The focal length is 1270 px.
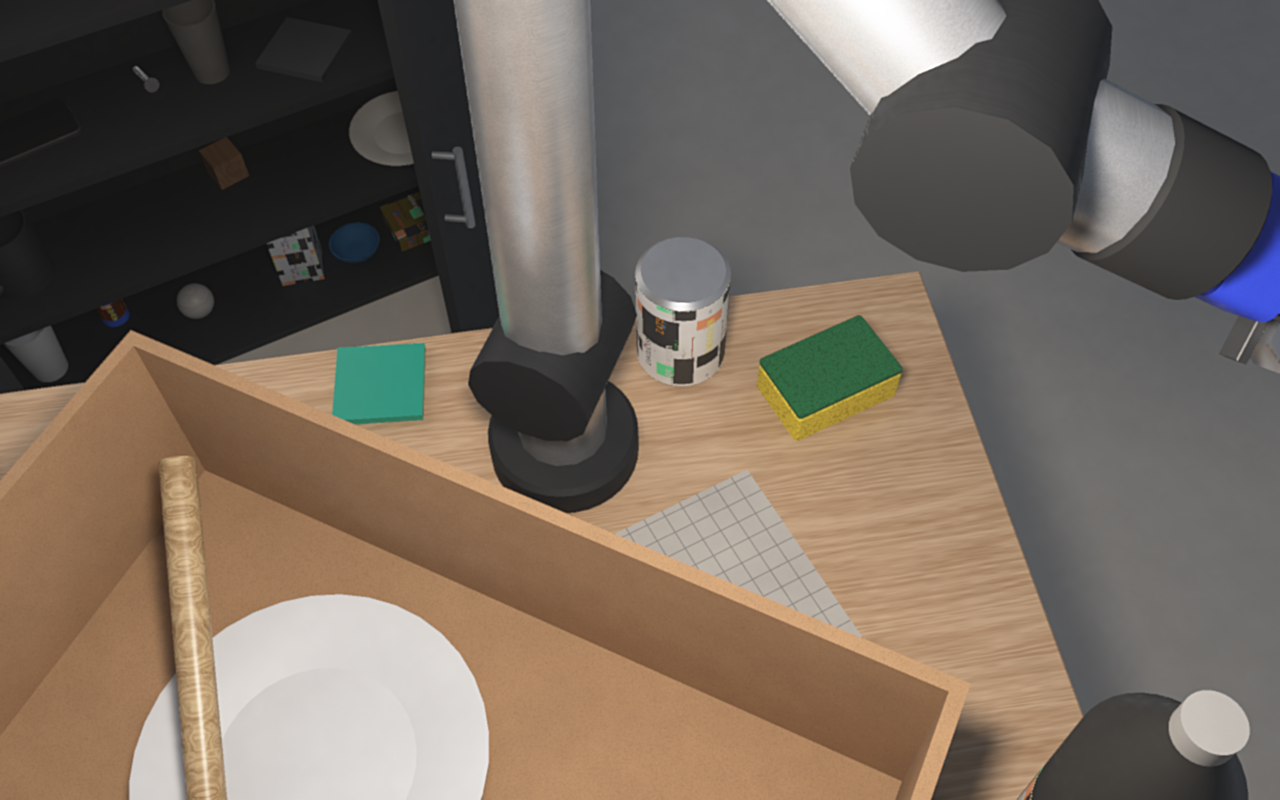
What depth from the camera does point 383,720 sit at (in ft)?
2.915

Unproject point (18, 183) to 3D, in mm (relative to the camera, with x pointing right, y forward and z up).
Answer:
(-806, 1645, 281)

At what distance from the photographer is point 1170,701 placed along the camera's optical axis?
62.7cm

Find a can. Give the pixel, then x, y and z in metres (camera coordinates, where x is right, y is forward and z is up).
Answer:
(682, 310), at (0.032, 0.963, 0.068)

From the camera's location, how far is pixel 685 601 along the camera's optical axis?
79.2 cm

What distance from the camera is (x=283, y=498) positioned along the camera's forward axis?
3.206 feet

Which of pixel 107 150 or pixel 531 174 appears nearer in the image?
pixel 531 174

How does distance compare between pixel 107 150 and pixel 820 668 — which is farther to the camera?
pixel 107 150

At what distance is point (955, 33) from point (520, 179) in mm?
288

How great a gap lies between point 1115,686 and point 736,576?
38.97 inches

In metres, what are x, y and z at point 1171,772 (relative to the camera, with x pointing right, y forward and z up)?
(0.247, 0.589, -0.173)

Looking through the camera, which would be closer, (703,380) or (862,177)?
(862,177)

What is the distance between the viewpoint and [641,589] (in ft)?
2.651

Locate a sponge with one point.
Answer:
(828,377)

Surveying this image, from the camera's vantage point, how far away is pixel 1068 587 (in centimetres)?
180.4

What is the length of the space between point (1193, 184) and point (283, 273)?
1760 millimetres

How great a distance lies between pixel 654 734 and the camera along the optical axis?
88.5 cm

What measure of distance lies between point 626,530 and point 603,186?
1.354 metres

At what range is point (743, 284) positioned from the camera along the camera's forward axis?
2117 mm
